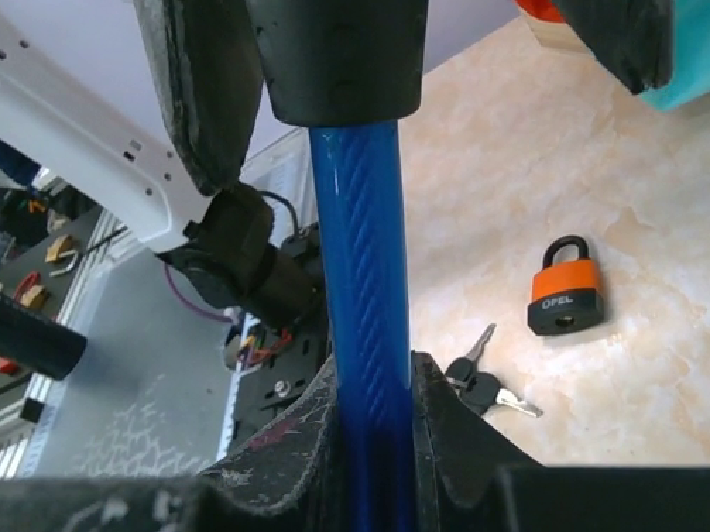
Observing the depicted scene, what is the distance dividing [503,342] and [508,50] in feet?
1.091

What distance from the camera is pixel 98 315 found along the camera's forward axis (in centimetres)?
89.6

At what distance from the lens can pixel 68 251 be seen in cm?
116.2

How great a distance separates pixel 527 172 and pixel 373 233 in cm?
42.4

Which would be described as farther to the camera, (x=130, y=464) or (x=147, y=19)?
(x=130, y=464)

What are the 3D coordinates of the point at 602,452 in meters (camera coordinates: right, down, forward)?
(0.137, 0.103, 0.324)

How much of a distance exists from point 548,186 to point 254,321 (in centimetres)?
31.7

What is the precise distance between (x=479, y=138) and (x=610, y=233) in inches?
7.47

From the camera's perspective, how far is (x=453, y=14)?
0.676m

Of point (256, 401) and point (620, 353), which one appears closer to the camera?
point (620, 353)

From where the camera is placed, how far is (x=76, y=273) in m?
1.067

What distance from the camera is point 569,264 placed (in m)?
0.385

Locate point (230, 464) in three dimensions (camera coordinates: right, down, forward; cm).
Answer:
(-1.6, 2.6, 8.1)

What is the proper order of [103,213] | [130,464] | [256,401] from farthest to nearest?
[103,213], [130,464], [256,401]

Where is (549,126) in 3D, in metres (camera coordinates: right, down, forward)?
(0.163, -0.117, 0.499)

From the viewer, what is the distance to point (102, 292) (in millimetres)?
936

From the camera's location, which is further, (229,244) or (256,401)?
(256,401)

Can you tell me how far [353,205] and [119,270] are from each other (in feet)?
3.018

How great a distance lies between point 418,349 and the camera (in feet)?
1.511

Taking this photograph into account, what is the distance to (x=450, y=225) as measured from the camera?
1.685 feet

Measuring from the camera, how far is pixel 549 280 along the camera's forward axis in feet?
1.265

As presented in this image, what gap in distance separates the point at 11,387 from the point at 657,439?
95.8cm

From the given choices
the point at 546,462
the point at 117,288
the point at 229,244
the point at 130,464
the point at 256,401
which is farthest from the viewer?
the point at 117,288
